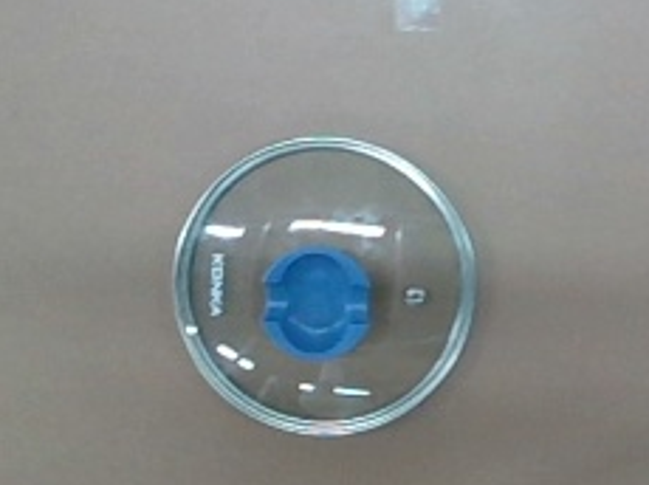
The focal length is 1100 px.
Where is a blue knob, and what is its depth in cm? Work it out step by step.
Position in the image: (317, 291)
Endpoints: (316, 246), (316, 359)
Apparent size = 359 - 246 = 113 px
Actual size ~ 6.0 cm
Distance = focal length * actual size / apparent size = 1100 * 6.0 / 113 = 58.4 cm
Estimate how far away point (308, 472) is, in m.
0.634
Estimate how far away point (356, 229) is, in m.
0.625
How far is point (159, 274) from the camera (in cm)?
62.8
